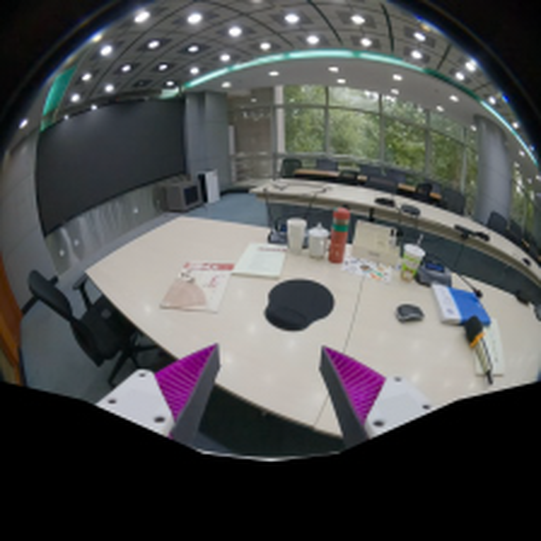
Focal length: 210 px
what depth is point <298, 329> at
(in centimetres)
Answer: about 55.9 cm
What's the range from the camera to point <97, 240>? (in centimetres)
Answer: about 288.3 cm
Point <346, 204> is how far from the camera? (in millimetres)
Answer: about 1812 mm
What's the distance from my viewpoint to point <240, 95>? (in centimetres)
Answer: about 424.4 cm
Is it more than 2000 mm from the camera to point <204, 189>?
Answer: yes
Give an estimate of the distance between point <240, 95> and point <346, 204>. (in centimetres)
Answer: about 508.2 cm
